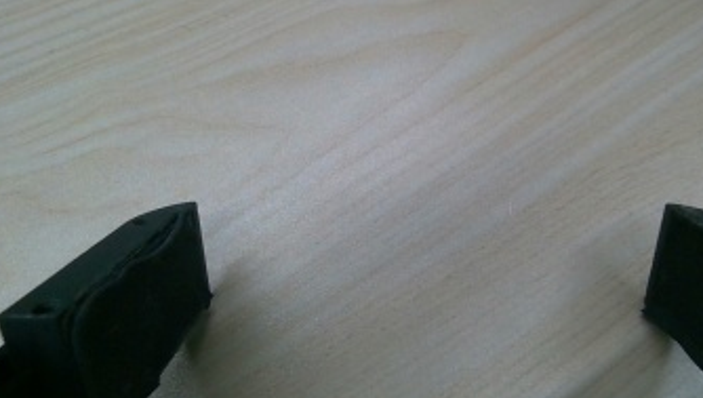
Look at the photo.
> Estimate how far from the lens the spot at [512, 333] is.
About 4in from the camera.
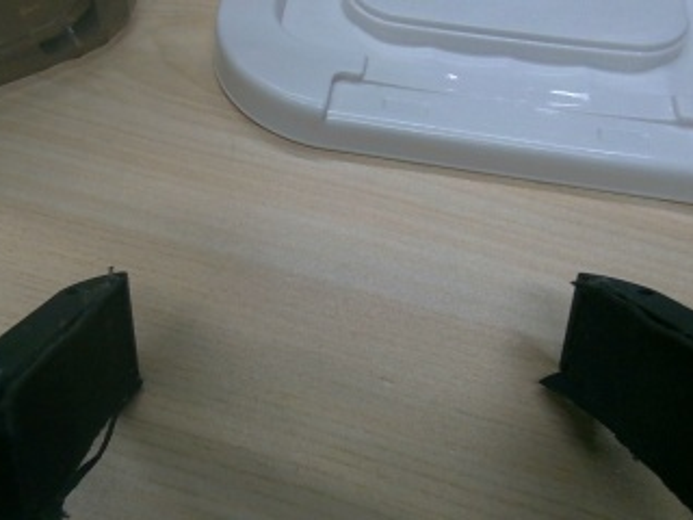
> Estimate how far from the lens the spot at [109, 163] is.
About 5in from the camera.
